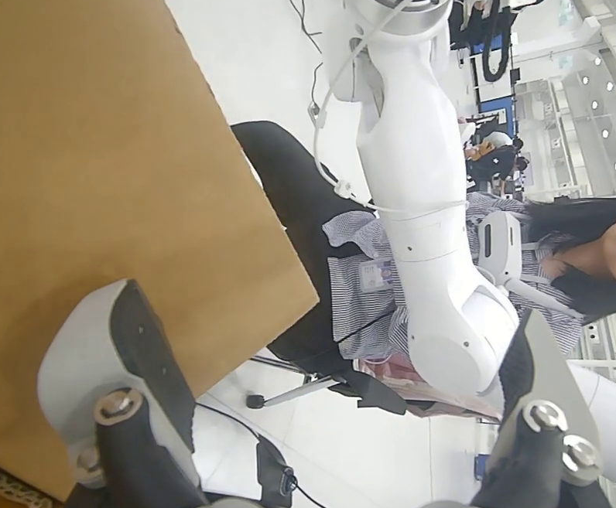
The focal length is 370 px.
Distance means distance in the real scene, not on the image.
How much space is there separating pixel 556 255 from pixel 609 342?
16.045 ft

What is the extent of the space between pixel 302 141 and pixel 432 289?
5.381 ft

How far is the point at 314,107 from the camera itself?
1985 millimetres

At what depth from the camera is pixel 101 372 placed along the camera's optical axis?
0.083 metres

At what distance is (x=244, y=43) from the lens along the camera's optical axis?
1572mm

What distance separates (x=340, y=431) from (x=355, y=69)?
1.870 m

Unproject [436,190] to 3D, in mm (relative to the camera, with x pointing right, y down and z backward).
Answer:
(115, -57, -329)

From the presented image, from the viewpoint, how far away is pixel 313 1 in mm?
2104

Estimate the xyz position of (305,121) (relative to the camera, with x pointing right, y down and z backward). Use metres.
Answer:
(-0.010, -0.654, -1.911)

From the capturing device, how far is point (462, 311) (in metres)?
0.353

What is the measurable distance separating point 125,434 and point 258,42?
1.835 meters

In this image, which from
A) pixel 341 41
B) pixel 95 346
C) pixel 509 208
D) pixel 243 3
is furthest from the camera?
pixel 243 3

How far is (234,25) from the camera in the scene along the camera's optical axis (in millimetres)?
1520

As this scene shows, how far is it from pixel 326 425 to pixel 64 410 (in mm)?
1843

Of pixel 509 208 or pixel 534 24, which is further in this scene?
pixel 534 24

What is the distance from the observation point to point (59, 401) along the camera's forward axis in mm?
79

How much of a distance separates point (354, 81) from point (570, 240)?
545 millimetres

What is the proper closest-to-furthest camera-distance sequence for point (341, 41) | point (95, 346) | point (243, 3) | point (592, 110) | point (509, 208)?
point (95, 346), point (341, 41), point (509, 208), point (243, 3), point (592, 110)

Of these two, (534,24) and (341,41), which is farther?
(534,24)

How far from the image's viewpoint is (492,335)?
0.351m

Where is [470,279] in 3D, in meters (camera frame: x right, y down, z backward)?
(0.163, 0.025, -0.359)

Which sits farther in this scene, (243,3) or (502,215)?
(243,3)

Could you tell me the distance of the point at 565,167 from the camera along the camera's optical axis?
469.5 centimetres
